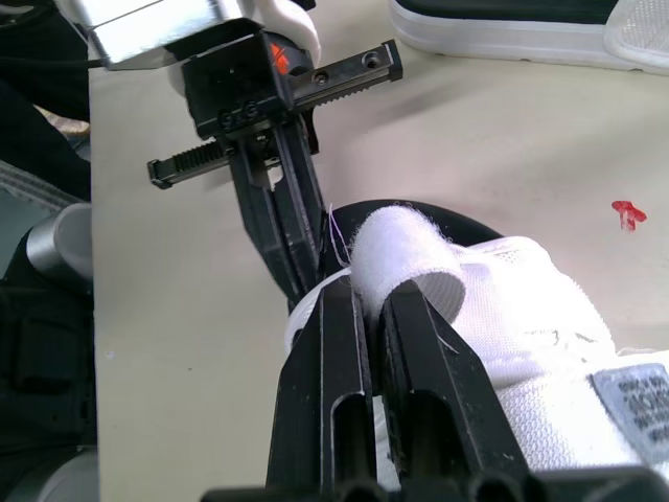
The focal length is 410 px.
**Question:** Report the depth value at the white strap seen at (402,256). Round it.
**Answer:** I'd say 8 cm.

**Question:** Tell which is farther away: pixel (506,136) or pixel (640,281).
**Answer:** Farther: pixel (506,136)

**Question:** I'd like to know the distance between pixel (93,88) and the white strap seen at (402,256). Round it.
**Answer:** That's roughly 28 cm.

